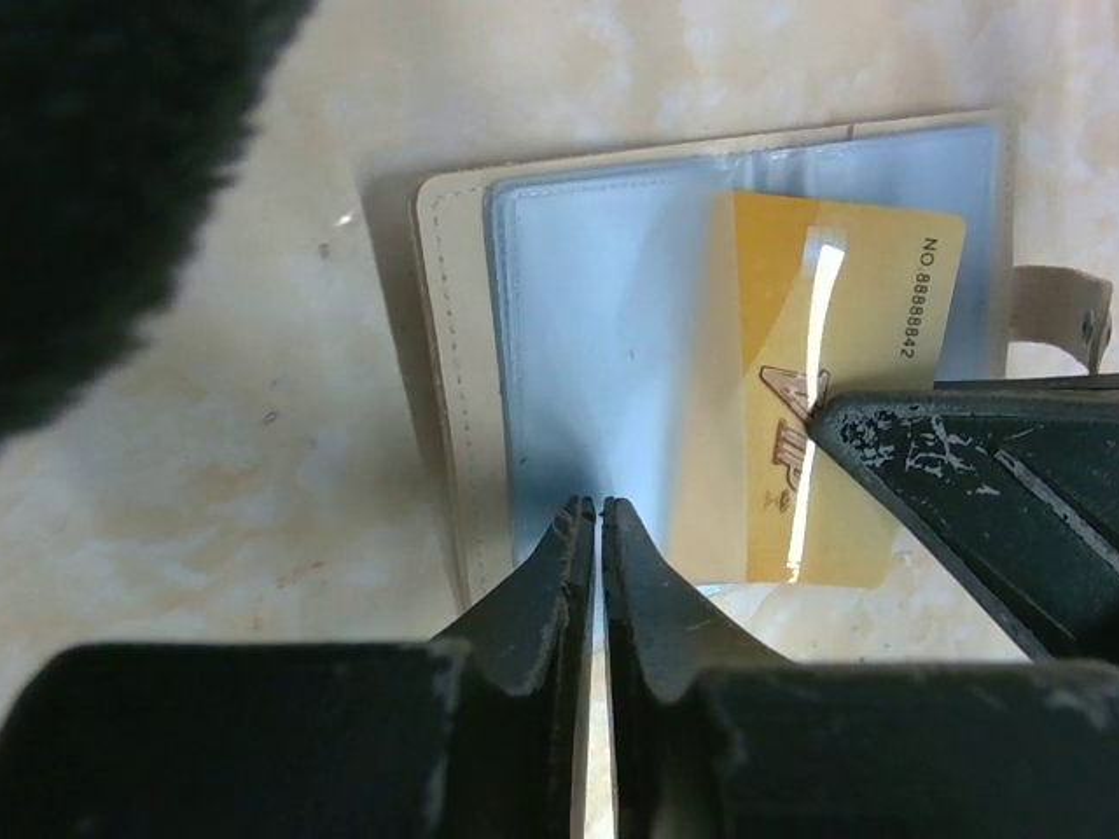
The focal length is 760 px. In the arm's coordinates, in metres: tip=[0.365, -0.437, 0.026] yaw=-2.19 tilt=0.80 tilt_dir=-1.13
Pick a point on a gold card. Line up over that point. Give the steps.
Gold card: pixel (827, 296)
Going straight down, the gripper lands at: (574, 503)
Offset right in the image ≈ 0.052 m
Offset up in the image ≈ 0.043 m
Image right, in the arm's axes = (cos(yaw), sin(yaw)) = (cos(-2.19), sin(-2.19)) = (-0.580, -0.814)
Image up, in the arm's axes = (-sin(yaw), cos(yaw)) = (0.814, -0.580)
Move = offset right × image right + offset up × image up = 0.052 × (-0.580, -0.814) + 0.043 × (0.814, -0.580) = (0.005, -0.067) m
Target = tip + move = (0.365, -0.437) + (0.005, -0.067) = (0.370, -0.504) m
Distance to move = √(0.005² + (-0.067)²) = 0.067 m
Already lined up (within 0.02 m)? 0.067 ≥ 0.02, so no
